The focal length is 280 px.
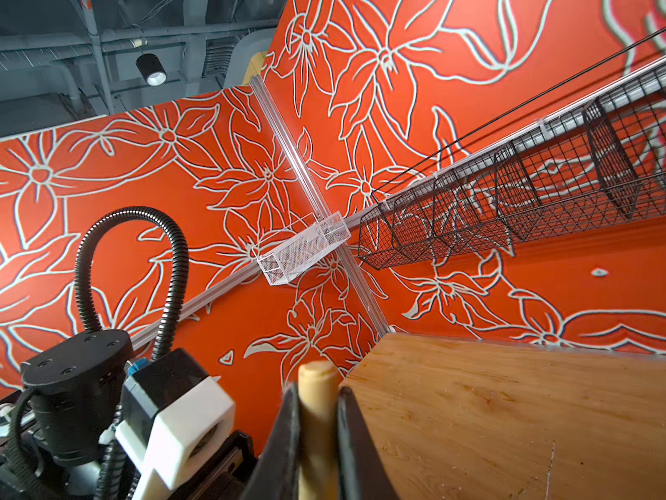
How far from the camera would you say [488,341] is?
0.709m

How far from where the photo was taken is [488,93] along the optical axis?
1.590 ft

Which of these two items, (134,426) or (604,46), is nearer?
(134,426)

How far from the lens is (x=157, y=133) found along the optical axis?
0.738m

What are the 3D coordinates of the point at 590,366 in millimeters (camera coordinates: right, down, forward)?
(450, 189, 518)

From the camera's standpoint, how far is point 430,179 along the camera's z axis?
606 millimetres

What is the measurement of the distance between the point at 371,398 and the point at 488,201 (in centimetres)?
51.7

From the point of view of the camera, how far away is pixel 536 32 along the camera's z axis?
41.1cm

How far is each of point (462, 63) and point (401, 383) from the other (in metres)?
0.663

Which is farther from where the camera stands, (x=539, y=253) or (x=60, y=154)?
(x=60, y=154)

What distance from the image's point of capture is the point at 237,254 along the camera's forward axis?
81.0 centimetres

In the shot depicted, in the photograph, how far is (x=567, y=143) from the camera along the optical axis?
43.8 centimetres

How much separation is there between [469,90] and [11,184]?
94.8 centimetres

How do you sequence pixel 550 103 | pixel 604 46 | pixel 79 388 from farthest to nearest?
1. pixel 550 103
2. pixel 604 46
3. pixel 79 388

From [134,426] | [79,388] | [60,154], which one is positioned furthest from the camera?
[60,154]

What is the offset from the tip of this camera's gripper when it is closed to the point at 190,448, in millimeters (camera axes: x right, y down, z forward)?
(-58, 31, 23)

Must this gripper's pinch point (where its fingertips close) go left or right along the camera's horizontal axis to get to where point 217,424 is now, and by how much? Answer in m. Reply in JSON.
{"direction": "left", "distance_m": 0.052}

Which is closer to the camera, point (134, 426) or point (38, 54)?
point (134, 426)

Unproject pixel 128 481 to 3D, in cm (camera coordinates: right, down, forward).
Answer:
(-11.7, 12.3, 15.7)

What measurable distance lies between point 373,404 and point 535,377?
35.2cm

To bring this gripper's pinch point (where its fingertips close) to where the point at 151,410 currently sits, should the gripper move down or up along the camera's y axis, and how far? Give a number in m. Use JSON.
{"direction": "down", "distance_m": 0.018}

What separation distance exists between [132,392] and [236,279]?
2.230ft

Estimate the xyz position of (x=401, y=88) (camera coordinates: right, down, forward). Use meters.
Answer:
(0.143, -0.317, 0.588)

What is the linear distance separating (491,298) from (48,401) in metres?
0.744

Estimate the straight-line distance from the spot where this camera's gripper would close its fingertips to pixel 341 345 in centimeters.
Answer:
89.0

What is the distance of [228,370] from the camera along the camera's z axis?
0.749 meters

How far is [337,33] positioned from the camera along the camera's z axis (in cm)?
64.2
